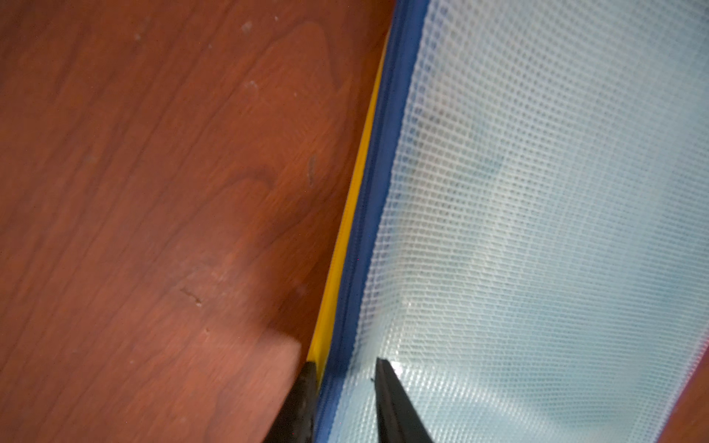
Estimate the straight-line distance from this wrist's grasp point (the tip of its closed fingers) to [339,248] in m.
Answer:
0.042

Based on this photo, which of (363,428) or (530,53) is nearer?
(530,53)

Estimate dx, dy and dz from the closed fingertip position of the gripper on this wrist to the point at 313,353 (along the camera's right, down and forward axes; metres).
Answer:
(-0.016, 0.000, 0.009)

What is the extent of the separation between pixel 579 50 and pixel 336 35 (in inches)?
3.42

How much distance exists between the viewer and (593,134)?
99 millimetres

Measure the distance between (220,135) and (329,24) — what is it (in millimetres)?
51

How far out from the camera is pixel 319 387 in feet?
0.316

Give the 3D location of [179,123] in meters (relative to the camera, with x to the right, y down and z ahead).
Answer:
(-0.056, -0.031, 0.082)

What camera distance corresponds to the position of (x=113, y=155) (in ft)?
0.262

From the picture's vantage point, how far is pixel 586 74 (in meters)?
0.091

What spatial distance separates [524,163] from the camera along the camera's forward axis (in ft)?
0.313

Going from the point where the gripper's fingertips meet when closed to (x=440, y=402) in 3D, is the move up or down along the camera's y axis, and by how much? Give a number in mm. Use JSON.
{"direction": "down", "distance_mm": 29}

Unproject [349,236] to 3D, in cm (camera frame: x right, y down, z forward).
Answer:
(0.0, 0.4, 9.4)

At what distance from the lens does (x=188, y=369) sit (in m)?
0.100

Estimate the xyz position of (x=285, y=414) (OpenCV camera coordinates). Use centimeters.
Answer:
(-1.8, 4.8, 6.8)

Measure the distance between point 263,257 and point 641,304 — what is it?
18.9 cm

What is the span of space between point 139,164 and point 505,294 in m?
0.149

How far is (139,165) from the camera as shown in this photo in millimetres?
82

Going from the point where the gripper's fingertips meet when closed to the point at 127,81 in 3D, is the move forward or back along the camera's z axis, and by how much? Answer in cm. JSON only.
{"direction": "back", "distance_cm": 1.9}

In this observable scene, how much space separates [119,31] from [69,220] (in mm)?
59

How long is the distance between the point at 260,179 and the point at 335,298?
0.051m

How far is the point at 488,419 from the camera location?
12.8cm

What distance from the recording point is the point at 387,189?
0.293ft

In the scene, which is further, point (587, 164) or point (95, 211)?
point (587, 164)

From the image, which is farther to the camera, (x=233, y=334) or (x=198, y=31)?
(x=233, y=334)
